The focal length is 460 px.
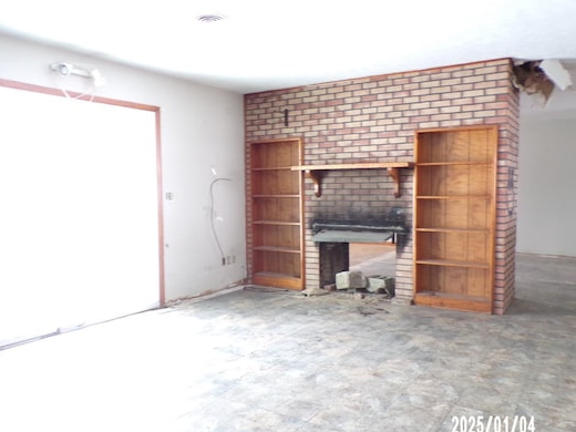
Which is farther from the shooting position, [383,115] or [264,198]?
[264,198]

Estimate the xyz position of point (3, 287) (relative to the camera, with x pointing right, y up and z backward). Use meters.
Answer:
(-2.35, -0.59, -3.89)

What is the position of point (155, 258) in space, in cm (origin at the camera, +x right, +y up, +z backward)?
(-146, -47, -517)

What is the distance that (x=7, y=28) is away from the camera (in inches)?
143

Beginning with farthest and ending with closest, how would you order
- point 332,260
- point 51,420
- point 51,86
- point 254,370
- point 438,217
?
point 332,260
point 438,217
point 51,86
point 254,370
point 51,420

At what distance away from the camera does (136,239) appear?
4973 millimetres

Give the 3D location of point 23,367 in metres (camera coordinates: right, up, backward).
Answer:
(-1.96, -1.12, -3.48)

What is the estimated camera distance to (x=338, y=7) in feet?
10.5

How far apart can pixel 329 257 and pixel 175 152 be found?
2.36 metres

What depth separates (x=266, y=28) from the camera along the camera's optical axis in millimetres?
3635

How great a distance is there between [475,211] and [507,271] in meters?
0.74

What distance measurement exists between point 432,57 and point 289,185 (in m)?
2.50

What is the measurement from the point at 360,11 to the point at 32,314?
3.67 m

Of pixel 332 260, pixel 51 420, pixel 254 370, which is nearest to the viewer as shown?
pixel 51 420

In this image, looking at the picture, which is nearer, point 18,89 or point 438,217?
point 18,89

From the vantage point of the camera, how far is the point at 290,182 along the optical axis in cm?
623

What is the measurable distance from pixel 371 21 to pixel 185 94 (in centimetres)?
269

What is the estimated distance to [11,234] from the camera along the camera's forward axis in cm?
393

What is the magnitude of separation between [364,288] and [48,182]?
12.2 feet

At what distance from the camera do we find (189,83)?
552cm

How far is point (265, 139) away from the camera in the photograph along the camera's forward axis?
621 cm

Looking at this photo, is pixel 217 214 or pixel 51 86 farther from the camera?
pixel 217 214

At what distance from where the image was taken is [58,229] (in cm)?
425
